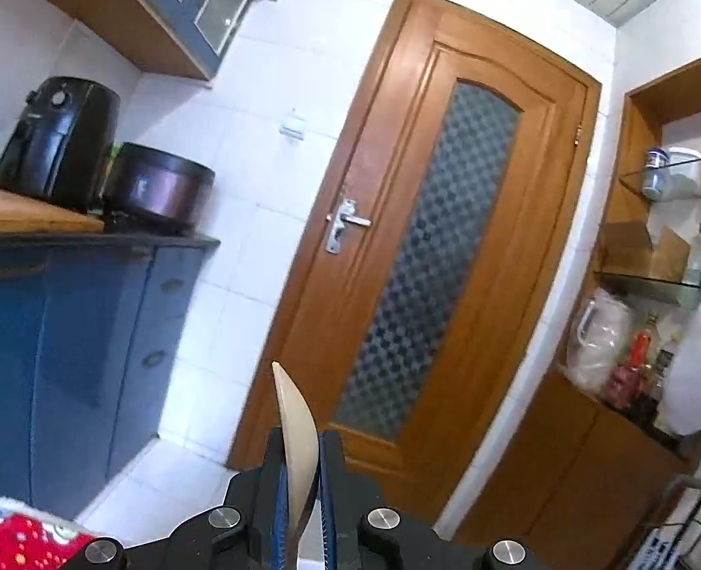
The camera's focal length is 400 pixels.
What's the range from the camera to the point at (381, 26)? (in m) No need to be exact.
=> Depth: 1.24 meters.
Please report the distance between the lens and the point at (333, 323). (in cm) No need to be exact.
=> About 130 centimeters from the camera.
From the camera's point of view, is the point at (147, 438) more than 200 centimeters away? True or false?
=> False.
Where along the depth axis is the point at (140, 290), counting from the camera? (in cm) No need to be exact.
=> 87 centimeters.
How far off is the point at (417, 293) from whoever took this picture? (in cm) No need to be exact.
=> The depth is 132 centimeters.
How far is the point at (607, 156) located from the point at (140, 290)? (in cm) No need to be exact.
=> Roughly 160 centimeters in a straight line.
